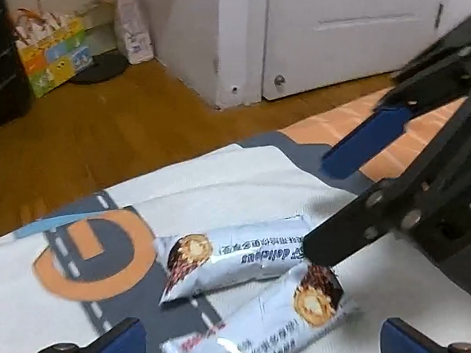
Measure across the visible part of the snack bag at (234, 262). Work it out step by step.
Real span ≈ 3.2 cm
Edges: (229, 227), (238, 283)
Span in pixels = sqrt((238 - 229)^2 + (283 - 227)^2) = 57 px
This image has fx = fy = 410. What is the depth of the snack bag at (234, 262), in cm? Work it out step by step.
Depth = focal length * real span / span in pixels = 410 * 3.2 / 57 = 23.0 cm
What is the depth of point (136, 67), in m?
1.38
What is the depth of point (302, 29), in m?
1.10
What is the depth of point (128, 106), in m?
1.19
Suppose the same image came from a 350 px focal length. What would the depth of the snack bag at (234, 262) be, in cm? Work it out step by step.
Depth = focal length * real span / span in pixels = 350 * 3.2 / 57 = 19.6 cm
